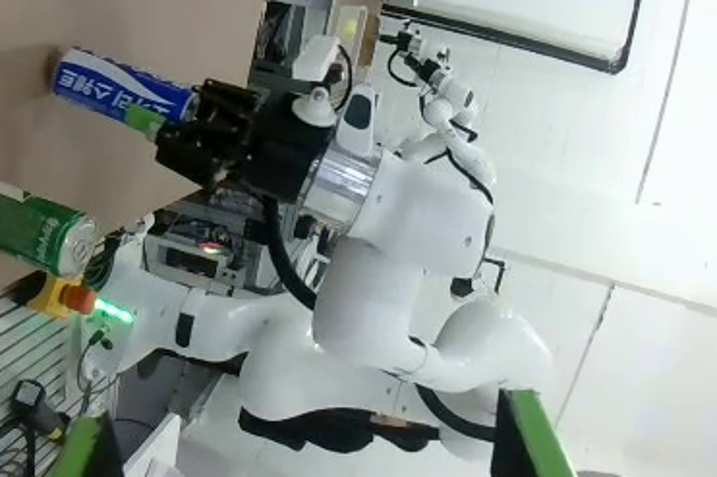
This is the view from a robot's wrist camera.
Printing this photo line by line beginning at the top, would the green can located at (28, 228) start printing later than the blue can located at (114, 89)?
Yes
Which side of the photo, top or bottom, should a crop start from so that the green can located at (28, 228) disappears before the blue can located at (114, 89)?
Bottom
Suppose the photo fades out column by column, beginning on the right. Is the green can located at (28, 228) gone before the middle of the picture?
No
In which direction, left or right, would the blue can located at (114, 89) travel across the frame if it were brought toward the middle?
Right
